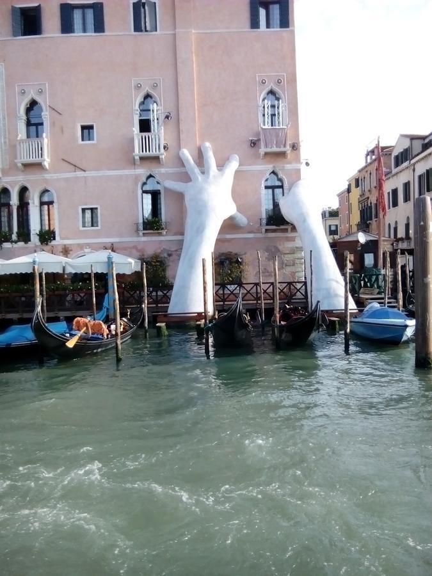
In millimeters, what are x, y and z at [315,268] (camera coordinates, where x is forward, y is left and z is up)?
(13094, -2490, 487)

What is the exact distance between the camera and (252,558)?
3.51 m

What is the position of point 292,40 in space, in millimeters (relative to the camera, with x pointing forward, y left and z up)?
(15523, -2252, 7313)

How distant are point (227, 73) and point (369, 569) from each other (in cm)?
1466

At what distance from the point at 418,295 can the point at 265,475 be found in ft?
14.4

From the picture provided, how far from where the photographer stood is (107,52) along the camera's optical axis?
15.4 metres

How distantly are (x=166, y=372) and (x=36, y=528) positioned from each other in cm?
489

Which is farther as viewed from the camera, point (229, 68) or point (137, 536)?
point (229, 68)

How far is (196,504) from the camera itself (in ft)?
13.7

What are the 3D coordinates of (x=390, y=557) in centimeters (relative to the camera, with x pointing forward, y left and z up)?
(348, -116, -179)

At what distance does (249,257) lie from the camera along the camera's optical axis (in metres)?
15.5

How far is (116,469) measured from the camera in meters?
4.87

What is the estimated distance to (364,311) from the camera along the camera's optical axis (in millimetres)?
11727

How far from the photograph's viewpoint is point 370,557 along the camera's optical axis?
137 inches

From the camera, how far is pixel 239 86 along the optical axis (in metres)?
15.6

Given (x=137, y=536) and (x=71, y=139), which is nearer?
(x=137, y=536)

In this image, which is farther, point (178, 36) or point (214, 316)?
point (178, 36)

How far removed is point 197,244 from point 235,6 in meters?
7.59

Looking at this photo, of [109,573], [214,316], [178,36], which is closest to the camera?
[109,573]

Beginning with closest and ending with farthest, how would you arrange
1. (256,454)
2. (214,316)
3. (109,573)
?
(109,573) → (256,454) → (214,316)

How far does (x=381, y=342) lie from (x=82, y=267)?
7.14 metres

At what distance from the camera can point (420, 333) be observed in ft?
26.1

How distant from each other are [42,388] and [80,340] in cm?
194
